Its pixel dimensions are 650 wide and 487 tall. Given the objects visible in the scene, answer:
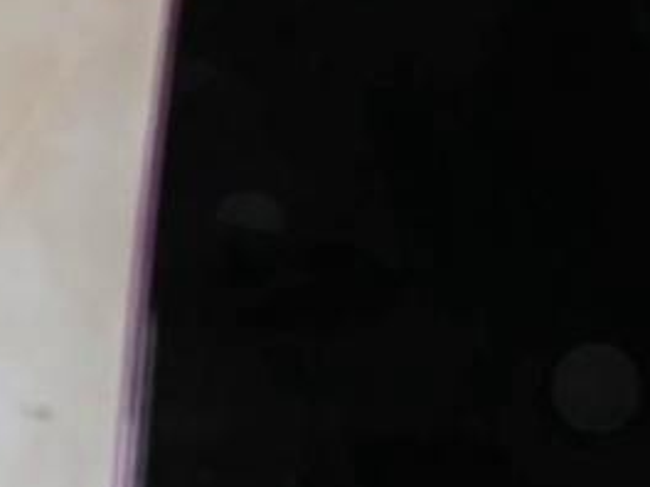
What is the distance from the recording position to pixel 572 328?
0.103m

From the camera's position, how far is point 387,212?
10.5 cm

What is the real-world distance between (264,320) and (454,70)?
1.06 inches

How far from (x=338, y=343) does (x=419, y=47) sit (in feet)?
0.087

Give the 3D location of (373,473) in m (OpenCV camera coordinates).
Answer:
(0.004, 0.019, 0.102)

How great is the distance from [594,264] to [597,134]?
0.037 ft

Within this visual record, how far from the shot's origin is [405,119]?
0.107 meters

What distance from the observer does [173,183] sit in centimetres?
10.7

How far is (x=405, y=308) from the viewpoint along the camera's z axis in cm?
10.4

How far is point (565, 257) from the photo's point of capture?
104mm

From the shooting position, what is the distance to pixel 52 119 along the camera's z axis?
4.51 inches

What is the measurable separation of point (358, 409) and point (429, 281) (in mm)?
12

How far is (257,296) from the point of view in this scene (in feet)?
0.345

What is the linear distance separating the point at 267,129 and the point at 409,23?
0.016m

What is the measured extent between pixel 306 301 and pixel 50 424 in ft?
0.083

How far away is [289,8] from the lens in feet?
0.360

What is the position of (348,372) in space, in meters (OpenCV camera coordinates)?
(0.002, 0.011, 0.103)

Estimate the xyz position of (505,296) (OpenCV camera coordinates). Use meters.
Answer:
(0.015, 0.004, 0.104)
